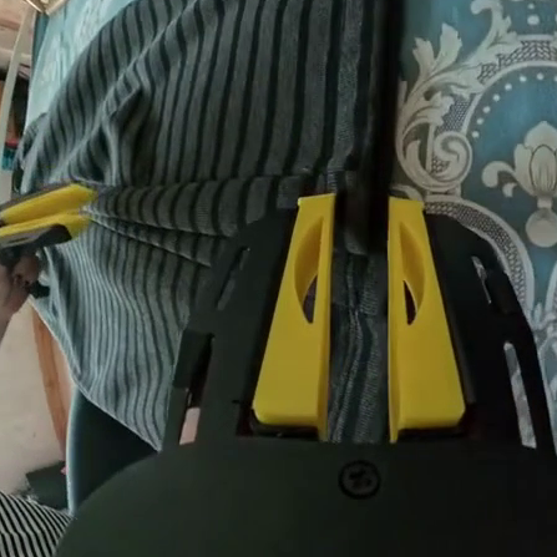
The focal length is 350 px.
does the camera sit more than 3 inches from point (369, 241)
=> Yes.
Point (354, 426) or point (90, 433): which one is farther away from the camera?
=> point (90, 433)
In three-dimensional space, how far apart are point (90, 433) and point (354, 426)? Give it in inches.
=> 19.2
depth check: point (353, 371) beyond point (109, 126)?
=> No.
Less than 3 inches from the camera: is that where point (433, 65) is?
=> No.
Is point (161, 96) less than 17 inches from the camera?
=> Yes.
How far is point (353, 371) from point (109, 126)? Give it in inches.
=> 13.7
